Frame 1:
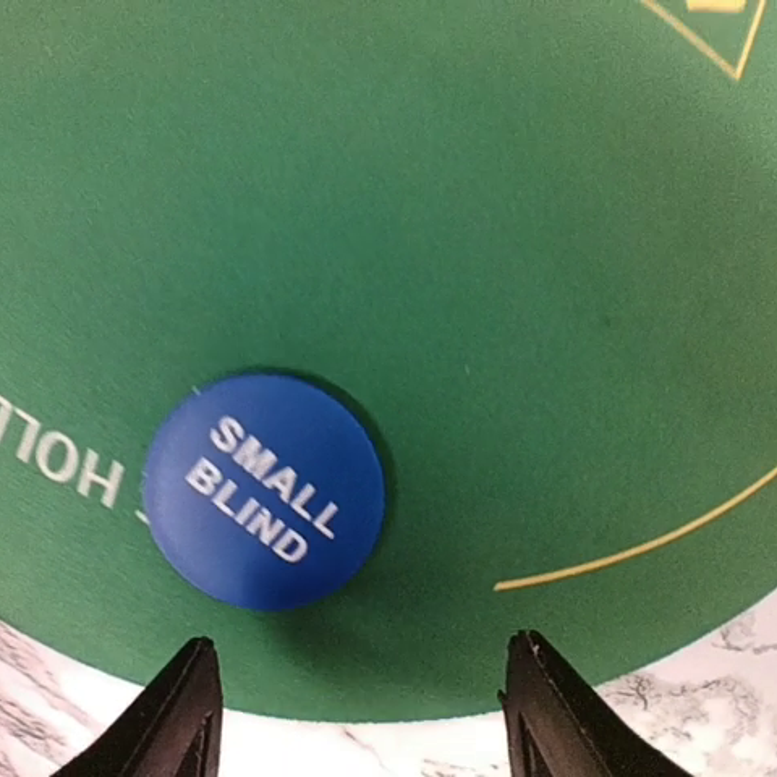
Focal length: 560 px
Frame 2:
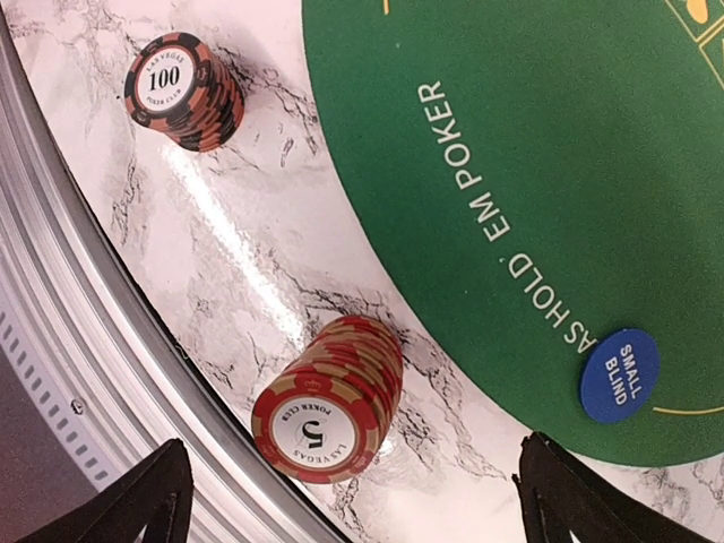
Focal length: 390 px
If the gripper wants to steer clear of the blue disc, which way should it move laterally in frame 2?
Left
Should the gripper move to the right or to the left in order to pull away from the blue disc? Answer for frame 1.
Right
